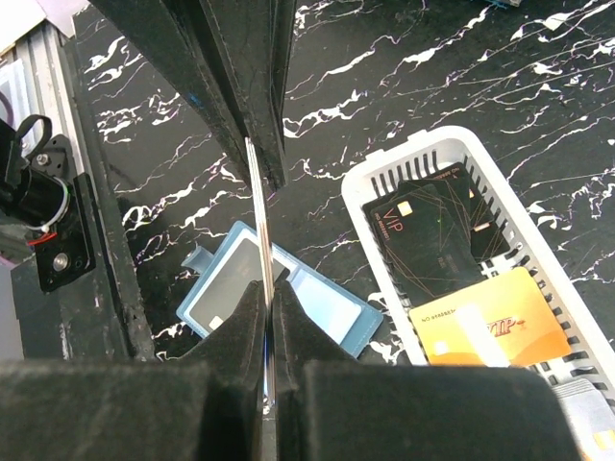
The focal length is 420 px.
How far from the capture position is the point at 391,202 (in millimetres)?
345

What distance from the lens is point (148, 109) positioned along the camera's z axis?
1.575ft

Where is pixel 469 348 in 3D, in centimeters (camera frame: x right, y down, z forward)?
(11.0, 8.1, 29.2)

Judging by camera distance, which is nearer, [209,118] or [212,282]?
[209,118]

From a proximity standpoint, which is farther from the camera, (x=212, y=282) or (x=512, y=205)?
(x=212, y=282)

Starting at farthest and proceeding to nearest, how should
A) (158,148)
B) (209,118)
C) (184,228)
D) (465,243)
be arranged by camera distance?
(158,148), (184,228), (465,243), (209,118)

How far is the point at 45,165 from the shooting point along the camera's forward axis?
493 mm

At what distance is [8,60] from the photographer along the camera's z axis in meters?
0.601

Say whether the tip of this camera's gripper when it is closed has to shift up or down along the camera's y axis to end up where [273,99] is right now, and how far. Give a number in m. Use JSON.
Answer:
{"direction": "up", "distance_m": 0.062}

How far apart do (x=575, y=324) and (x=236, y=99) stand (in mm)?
250

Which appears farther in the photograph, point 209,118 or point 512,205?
point 512,205

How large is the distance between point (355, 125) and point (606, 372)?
264mm

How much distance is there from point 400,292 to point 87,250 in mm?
328

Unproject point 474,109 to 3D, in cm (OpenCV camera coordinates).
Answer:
(14.2, -10.4, 36.8)

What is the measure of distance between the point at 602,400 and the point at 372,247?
16.6 centimetres

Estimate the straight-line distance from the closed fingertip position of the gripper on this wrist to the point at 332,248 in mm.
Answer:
217

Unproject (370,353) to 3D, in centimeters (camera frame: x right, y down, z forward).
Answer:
(4.8, 9.6, 32.6)

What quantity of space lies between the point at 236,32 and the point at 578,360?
0.953 ft

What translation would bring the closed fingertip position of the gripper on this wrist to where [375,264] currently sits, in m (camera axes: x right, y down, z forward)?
(0.062, 0.004, 0.157)

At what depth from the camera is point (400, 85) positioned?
0.394 meters

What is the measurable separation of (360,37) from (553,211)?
9.61 inches

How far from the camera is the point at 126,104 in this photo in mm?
494

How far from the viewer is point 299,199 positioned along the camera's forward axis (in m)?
0.386

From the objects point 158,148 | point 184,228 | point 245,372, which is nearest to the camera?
point 245,372

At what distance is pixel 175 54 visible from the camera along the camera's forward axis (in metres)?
0.114

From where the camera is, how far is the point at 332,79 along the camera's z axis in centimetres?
41.8

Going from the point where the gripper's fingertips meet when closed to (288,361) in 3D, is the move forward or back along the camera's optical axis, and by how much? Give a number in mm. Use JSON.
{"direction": "back", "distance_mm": 72}
